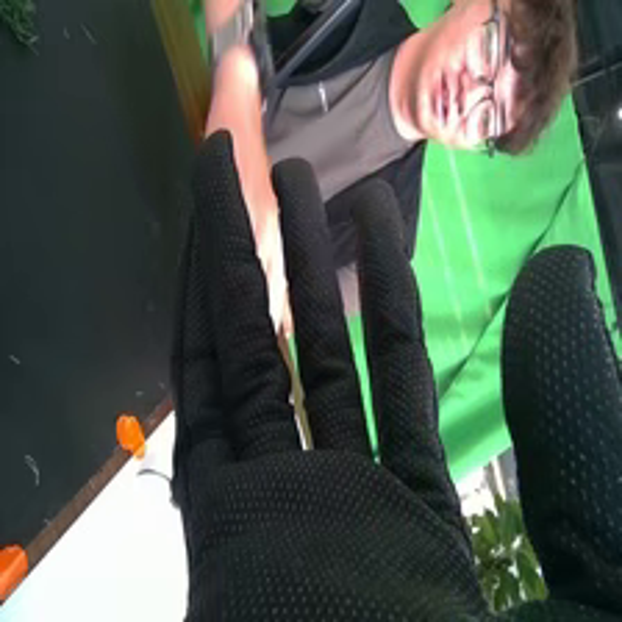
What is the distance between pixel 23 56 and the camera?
20.1 cm

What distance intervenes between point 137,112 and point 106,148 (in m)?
0.06

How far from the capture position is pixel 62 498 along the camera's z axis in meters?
0.16

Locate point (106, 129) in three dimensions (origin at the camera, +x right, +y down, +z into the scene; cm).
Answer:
(-16.9, -8.3, 25.4)

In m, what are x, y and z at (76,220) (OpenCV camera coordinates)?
(-0.158, -0.033, 0.207)

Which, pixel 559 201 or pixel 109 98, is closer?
pixel 109 98

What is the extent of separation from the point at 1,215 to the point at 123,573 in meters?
0.13

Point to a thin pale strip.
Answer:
(295,395)

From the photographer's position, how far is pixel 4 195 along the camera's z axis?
0.17 metres

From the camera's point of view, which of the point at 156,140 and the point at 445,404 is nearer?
the point at 156,140

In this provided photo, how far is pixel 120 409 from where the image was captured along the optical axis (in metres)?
0.20

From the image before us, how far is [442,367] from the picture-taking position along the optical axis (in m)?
1.44

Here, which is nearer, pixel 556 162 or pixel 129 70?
pixel 129 70

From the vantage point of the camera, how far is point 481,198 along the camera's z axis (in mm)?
1366

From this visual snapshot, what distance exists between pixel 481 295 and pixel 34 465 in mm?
1542

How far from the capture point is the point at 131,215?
0.842ft

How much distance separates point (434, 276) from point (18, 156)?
1422mm

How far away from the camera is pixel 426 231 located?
54.95 inches
